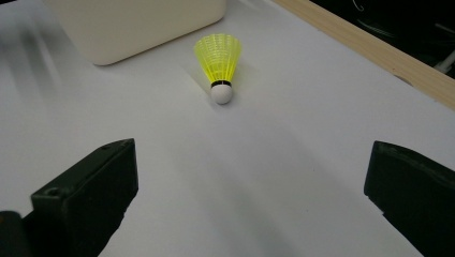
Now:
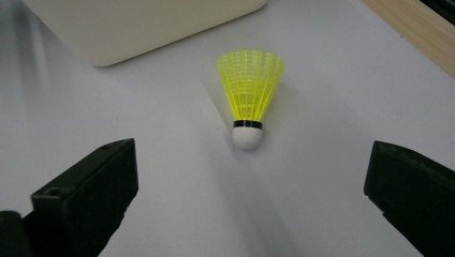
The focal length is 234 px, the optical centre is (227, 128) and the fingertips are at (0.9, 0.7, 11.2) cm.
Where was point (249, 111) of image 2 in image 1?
[220, 75]
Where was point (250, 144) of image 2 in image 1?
[224, 95]
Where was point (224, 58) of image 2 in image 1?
[199, 42]
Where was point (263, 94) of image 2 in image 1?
[229, 62]
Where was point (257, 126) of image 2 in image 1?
[227, 84]
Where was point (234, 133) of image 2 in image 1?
[212, 92]
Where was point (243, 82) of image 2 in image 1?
[214, 56]
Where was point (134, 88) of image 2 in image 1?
[132, 78]
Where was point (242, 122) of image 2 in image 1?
[216, 82]
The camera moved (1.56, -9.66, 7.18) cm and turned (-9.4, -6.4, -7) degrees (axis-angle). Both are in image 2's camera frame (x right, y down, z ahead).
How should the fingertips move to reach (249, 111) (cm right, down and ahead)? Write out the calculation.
Same point in image 1: (220, 75)
Lens distortion: small
Corrected for the turn = (220, 75) rotated by (9.4, 6.4, 7) degrees = (256, 34)
Shift in y = 34 - 111 = -77 px
Pixels from centre = 34 - 128 = -94 px
Depth = (focal length * move down - pixels from centre * move ahead) / shift = (234 * (-9.66) - (-94) * 7.18) / (-77) = (-2260.44 - (-674.92)) / (-77) = -1585.52 / (-77) = 20.6 cm
Right of the camera = (x - centre x) * depth / focal length = (249 - 227) * 20.6 / 234 = 1.9 cm
Down from the camera = (y - centre y) * depth / focal length = (111 - 128) * 20.6 / 234 = -1.5 cm
From the fingertips = (right, down, depth) - fingertips = (1.9, -1.5, 20.6) - (0.9, 0.7, 11.2) = (1.0, -2.2, 9.4) cm
Between the fingers? no
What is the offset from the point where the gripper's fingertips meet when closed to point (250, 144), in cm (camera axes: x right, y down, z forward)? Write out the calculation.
Same point in image 1: (224, 95)
Lens distortion: small
Corrected for the turn = (224, 95) rotated by (9.4, 6.4, 7) degrees = (257, 56)
Shift in y = 56 - 144 = -88 px
Pixels from centre = 56 - 128 = -72 px
Depth = (focal length * move down - pixels from centre * move ahead) / shift = (234 * (-9.66) - (-72) * 7.18) / (-88) = (-2260.44 - (-516.96)) / (-88) = -1743.48 / (-88) = 19.8 cm
Right of the camera = (x - centre x) * depth / focal length = (250 - 227) * 19.8 / 234 = 1.9 cm
Down from the camera = (y - centre y) * depth / focal length = (144 - 128) * 19.8 / 234 = 1.4 cm
From the fingertips = (right, down, depth) - fingertips = (1.9, 1.4, 19.8) - (0.9, 0.7, 11.2) = (1.0, 0.7, 8.6) cm
Between the fingers? no
